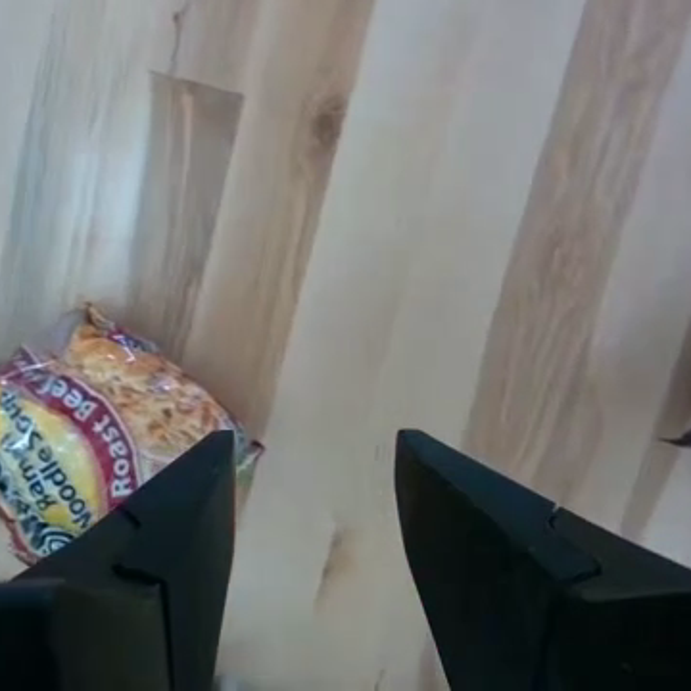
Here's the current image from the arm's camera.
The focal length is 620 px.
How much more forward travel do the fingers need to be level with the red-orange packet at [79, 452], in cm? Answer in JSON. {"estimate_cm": 11.5}
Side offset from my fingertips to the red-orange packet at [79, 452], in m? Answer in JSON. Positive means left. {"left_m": 0.079}
